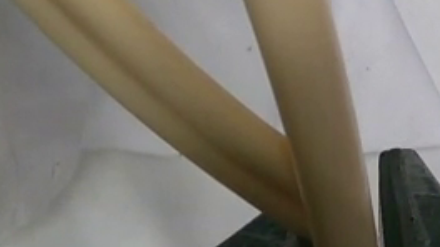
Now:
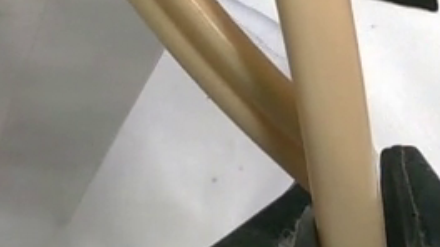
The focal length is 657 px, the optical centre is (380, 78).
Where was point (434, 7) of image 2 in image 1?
out of view
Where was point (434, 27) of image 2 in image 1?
out of view
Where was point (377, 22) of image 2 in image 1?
out of view
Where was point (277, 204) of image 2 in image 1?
on the gripper
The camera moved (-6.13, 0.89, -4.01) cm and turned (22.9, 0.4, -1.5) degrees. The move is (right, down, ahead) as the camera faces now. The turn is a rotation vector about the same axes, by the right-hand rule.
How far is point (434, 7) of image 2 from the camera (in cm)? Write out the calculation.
In image 1: out of view, so can't triangulate
Depth by eye ~ 37.4 cm
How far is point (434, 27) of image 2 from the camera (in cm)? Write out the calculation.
In image 1: out of view, so can't triangulate
Depth by eye ~ 36.9 cm
